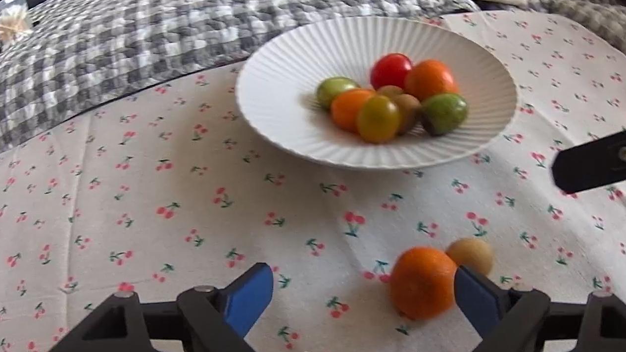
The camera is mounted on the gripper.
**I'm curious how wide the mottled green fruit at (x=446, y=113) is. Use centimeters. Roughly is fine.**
Somewhere near 3 cm.

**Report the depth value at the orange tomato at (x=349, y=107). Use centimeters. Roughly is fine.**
Somewhere near 25 cm.

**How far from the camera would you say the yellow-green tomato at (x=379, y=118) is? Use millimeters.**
233 mm, roughly.

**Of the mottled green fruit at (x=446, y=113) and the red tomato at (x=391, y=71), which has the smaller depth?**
That would be the mottled green fruit.

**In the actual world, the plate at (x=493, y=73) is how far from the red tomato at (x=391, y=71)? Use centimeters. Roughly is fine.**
8 cm or so.

